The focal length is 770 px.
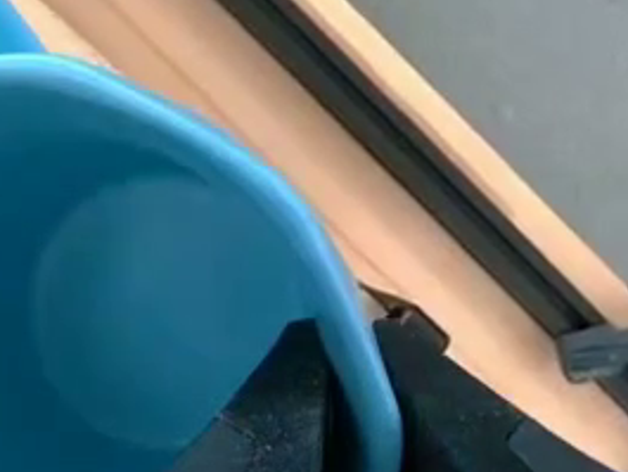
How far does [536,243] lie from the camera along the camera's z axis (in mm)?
285

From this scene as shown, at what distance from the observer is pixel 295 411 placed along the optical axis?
0.08 meters

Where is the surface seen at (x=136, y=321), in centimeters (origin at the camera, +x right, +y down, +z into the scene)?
(-3.6, 1.7, 15.4)

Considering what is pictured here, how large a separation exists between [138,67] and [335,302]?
0.27m

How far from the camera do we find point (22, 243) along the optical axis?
0.14 m

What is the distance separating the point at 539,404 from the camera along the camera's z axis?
31.1 cm

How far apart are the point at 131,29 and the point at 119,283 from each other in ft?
0.67

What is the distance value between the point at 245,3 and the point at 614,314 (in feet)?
0.62

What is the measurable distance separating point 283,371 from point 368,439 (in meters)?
0.01

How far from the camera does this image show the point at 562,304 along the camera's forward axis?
294 mm

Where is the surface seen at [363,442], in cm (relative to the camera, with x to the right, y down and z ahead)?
(0.5, 2.2, 8.2)

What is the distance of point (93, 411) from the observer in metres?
0.16

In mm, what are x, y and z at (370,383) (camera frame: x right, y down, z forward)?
(6, 16, 83)

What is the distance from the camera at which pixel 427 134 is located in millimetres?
288

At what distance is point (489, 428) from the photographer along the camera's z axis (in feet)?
0.24

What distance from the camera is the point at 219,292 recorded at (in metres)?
0.15

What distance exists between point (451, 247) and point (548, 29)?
0.71m

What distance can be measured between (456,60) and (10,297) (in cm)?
82.9
